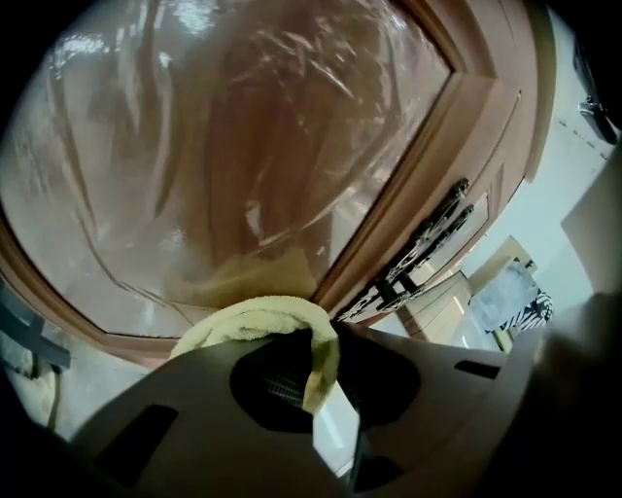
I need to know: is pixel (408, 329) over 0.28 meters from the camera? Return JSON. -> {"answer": true}
